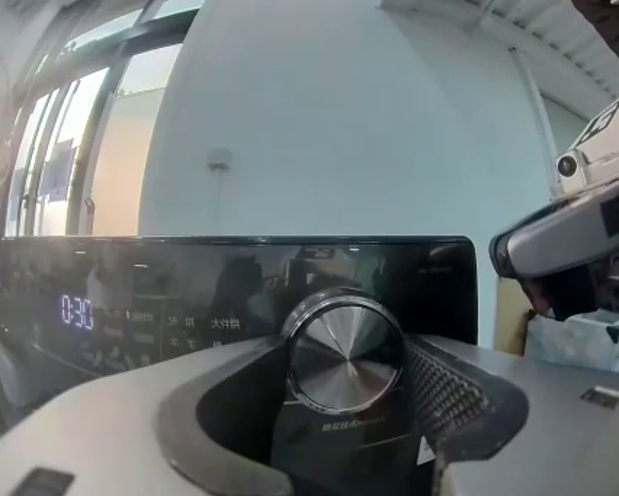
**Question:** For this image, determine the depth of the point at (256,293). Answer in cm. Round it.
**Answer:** Depth: 13 centimetres.

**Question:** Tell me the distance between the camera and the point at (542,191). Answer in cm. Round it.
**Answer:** About 90 centimetres.

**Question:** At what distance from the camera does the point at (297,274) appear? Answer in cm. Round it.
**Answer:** Close to 13 centimetres.

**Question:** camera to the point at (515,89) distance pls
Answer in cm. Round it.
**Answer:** I'd say 90 centimetres.

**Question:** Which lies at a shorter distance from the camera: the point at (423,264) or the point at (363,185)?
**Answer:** The point at (423,264) is nearer.

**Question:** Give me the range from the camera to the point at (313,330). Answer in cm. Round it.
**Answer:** It's 11 centimetres away.

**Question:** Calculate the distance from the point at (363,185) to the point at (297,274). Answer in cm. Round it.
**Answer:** That's roughly 85 centimetres.

